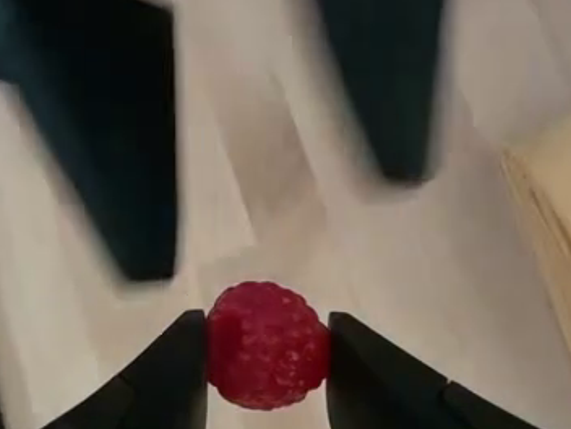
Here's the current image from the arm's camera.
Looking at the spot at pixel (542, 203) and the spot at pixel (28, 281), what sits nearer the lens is the spot at pixel (542, 203).
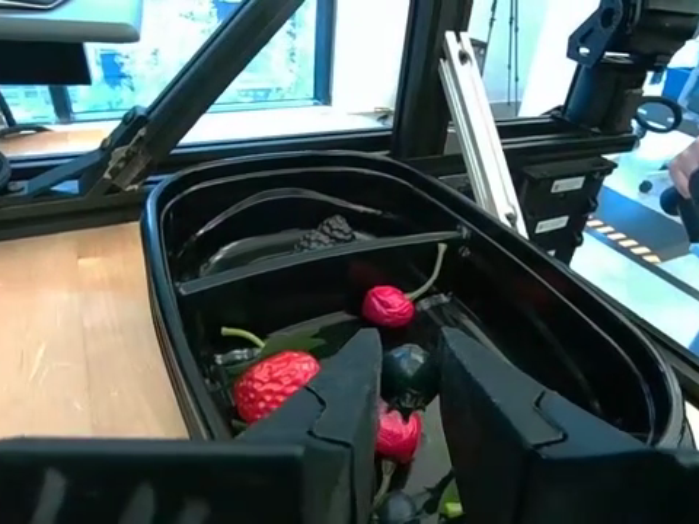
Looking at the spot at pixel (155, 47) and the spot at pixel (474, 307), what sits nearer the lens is the spot at pixel (474, 307).
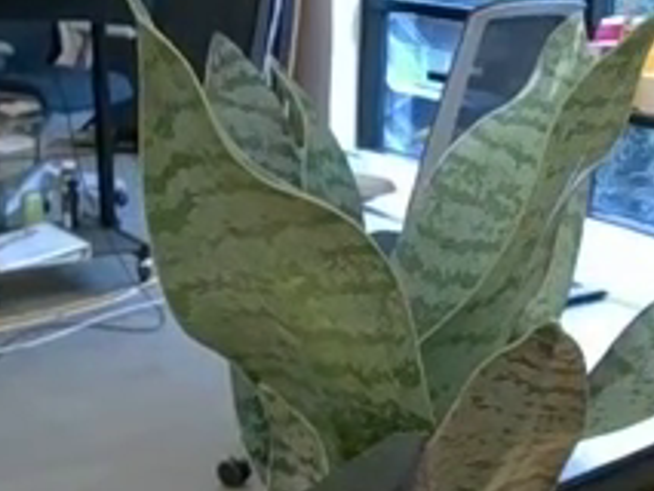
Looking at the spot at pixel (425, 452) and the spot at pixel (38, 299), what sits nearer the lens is the spot at pixel (425, 452).
